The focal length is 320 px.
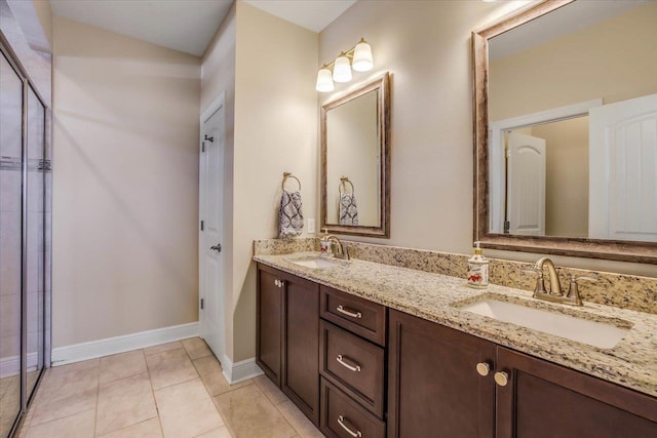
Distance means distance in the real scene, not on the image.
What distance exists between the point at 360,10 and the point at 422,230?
1.56 metres

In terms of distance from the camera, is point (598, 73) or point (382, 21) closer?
point (598, 73)

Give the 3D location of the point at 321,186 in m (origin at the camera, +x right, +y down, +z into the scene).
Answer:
(-0.05, -0.26, 2.51)

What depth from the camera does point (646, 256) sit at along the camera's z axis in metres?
1.04

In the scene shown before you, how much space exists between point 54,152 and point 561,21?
3.23m

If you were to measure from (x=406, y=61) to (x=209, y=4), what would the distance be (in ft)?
4.79

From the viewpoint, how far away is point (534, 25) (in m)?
1.32

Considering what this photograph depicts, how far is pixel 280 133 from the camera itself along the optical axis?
7.80 feet

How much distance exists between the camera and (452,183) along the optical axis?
1.61 meters

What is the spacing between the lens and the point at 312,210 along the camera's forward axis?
2.55 m

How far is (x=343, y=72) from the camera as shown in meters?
2.10

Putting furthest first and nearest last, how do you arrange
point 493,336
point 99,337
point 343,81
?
point 99,337, point 343,81, point 493,336

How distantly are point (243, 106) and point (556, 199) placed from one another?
1.90 meters

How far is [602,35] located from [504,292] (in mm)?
999

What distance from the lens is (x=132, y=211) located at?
2.73 metres

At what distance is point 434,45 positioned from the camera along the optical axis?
66.4 inches

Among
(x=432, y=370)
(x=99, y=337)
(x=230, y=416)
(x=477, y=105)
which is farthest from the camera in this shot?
(x=99, y=337)

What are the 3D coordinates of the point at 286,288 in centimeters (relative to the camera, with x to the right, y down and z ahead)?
(-25, 41, 188)

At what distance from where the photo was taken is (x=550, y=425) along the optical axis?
771 mm

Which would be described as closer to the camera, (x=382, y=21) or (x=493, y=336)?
(x=493, y=336)

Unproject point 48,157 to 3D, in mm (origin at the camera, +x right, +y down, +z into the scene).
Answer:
(-2097, -462, 2377)

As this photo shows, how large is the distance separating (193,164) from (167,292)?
3.94 feet

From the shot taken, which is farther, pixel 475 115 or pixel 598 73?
pixel 475 115
